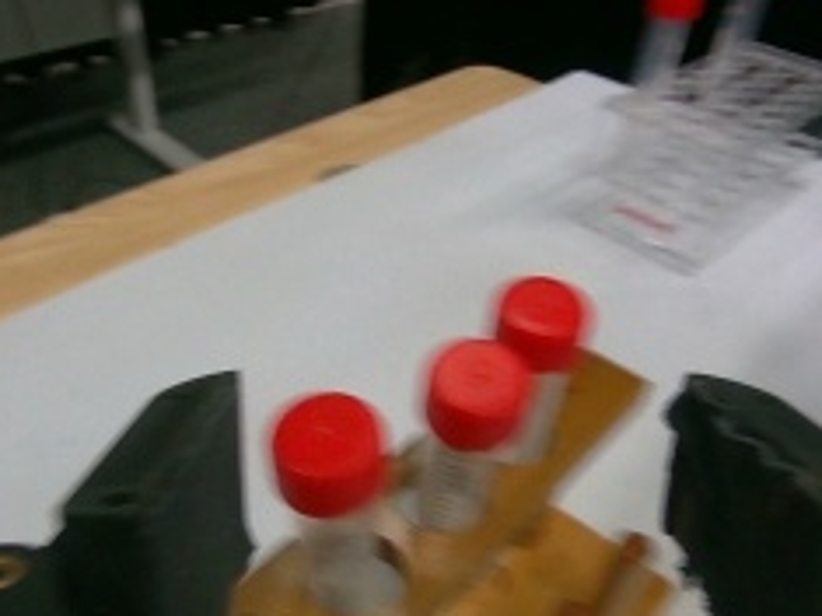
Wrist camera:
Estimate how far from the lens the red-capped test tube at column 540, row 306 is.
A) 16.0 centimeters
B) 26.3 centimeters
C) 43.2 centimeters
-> A)
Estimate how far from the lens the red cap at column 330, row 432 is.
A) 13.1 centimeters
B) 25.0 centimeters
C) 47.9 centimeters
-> A)
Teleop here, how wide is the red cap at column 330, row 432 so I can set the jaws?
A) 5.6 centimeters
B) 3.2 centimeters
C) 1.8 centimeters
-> C)
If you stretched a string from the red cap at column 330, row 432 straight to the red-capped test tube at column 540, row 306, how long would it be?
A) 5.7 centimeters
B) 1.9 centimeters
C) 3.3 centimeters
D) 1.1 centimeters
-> A)
